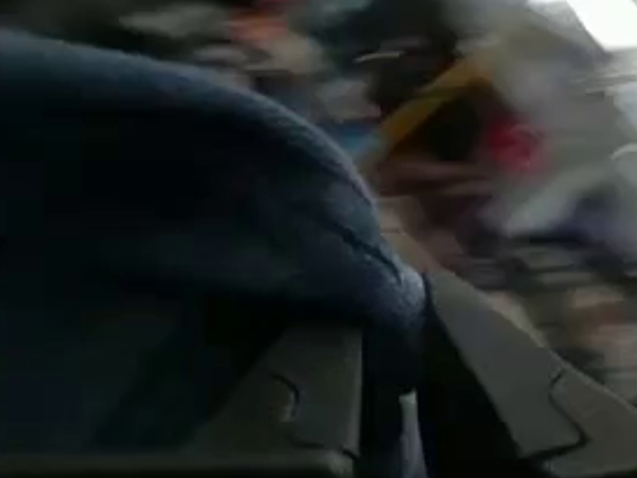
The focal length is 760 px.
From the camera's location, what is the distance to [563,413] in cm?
6.7

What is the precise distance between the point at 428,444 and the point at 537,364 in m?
0.019

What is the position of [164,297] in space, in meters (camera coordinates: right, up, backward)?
(-0.020, -0.007, -0.098)

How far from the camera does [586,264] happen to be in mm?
4091

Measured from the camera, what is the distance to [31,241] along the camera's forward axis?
0.336 feet

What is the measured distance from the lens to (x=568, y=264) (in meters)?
4.095

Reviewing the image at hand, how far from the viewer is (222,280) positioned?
9.5 cm

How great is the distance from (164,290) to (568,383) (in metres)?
0.051

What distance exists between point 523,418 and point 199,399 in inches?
1.78

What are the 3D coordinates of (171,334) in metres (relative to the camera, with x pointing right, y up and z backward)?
(-0.019, -0.012, -0.098)

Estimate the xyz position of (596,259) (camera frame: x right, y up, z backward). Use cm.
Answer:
(149.0, -10.5, -409.1)

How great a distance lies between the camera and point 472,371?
7.5 centimetres

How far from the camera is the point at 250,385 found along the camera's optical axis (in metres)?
0.072

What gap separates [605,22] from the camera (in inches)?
151.09

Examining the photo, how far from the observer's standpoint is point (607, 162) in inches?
159.09
